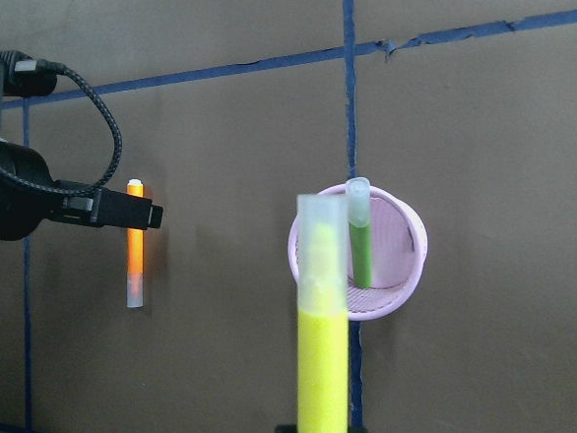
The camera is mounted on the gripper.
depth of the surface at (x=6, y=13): 56.0 centimetres.
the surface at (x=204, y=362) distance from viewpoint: 45.7 centimetres.
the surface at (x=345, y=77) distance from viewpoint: 40.5 centimetres.
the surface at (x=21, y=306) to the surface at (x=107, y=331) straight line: 13.6 centimetres.
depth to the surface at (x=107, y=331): 50.1 centimetres.
